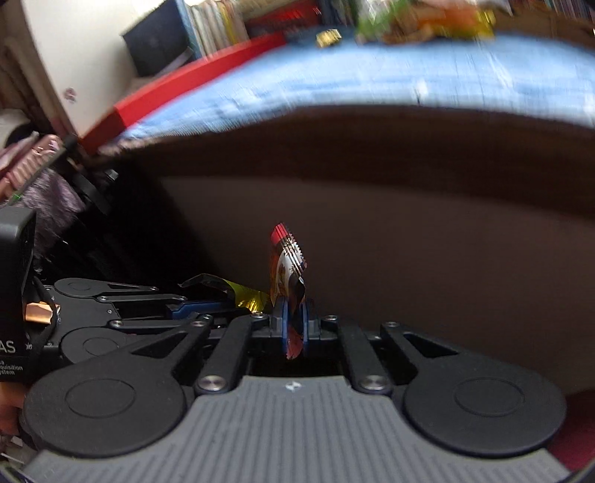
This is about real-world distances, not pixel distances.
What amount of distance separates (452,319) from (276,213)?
263mm

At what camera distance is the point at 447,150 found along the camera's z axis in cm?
14.7

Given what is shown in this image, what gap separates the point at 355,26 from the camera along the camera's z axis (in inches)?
21.70

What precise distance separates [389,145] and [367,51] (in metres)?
0.204

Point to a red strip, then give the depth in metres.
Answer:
(193, 81), 0.435 metres

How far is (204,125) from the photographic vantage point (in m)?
0.220

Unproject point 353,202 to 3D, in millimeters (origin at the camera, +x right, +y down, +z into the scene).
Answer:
(56, -32, 255)

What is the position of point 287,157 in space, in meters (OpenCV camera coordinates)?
(-0.005, -0.067, 0.229)

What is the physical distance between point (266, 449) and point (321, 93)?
195 millimetres

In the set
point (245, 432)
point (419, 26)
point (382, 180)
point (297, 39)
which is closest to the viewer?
point (245, 432)

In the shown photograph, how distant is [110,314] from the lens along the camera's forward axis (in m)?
0.162

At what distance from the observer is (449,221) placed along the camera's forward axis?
21.1cm

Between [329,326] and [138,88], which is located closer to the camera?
[329,326]

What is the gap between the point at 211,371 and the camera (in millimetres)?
61

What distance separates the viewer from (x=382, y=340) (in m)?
0.082

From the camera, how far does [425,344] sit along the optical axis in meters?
0.074

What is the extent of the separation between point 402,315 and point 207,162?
324 mm

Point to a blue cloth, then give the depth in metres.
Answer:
(353, 86), 0.171 metres

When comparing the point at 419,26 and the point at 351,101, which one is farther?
the point at 419,26
